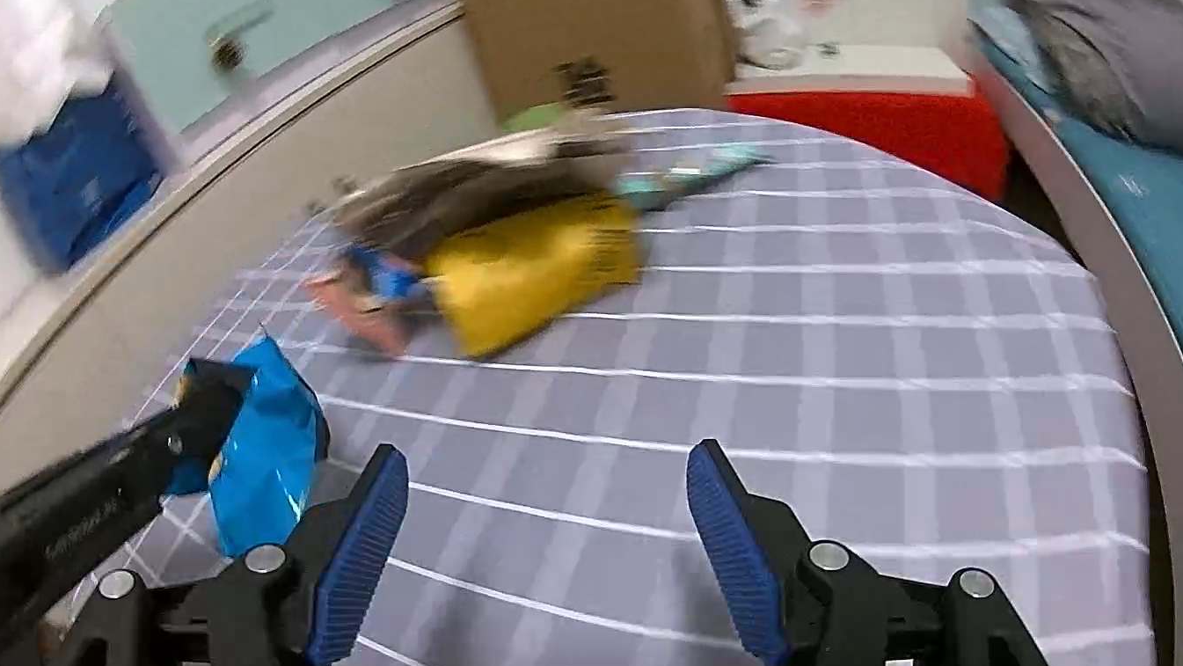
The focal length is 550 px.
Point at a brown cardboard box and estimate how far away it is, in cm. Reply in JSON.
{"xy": [610, 18], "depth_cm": 90.2}
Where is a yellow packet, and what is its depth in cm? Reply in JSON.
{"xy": [507, 276], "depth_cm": 23.0}
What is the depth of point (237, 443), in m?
0.149
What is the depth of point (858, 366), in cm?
18.4
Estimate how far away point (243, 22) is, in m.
0.676
